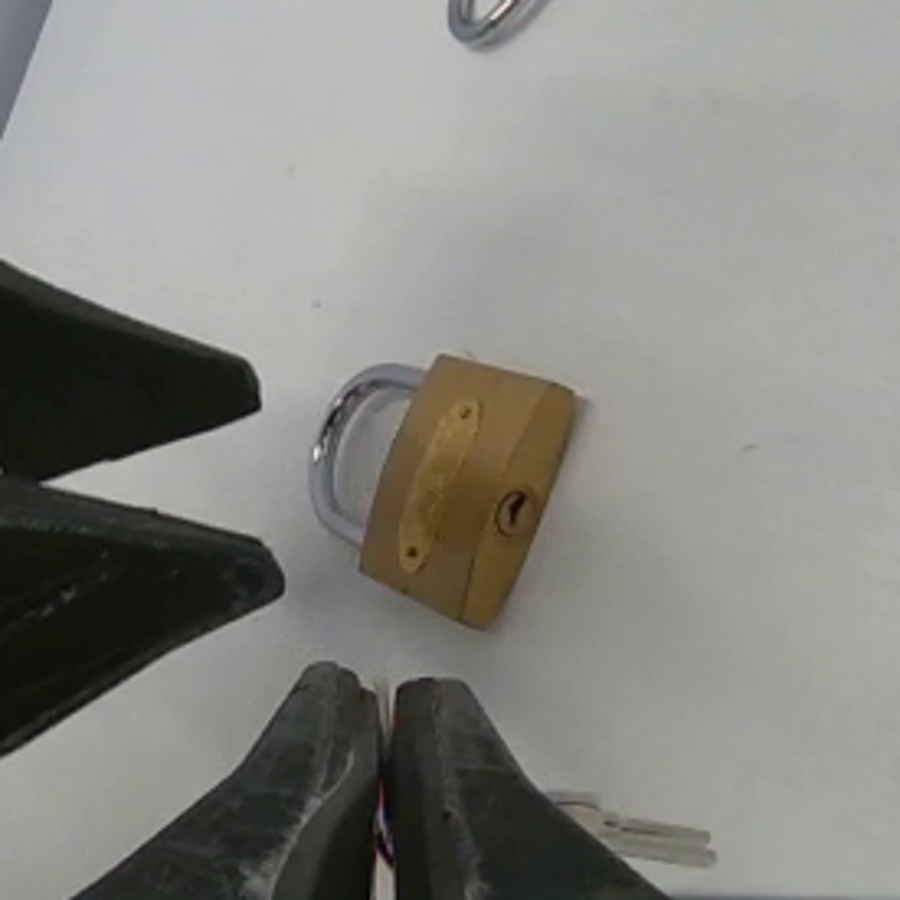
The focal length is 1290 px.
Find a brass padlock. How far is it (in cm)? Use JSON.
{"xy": [479, 443], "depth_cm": 33.8}
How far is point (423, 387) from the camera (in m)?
0.36
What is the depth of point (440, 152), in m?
0.41
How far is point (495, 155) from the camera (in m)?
0.39
